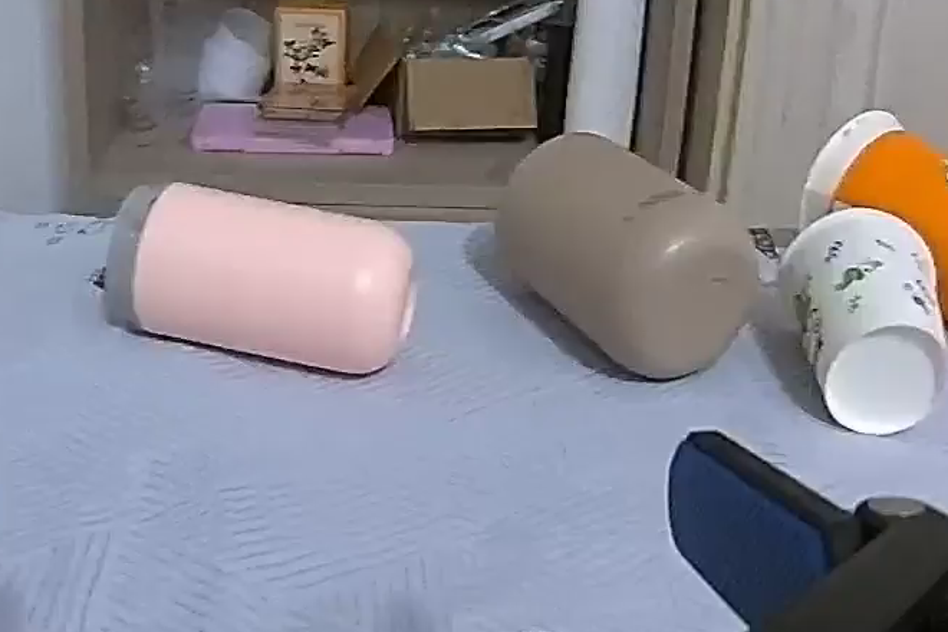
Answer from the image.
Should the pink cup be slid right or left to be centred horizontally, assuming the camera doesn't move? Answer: Right
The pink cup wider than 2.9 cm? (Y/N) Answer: Y
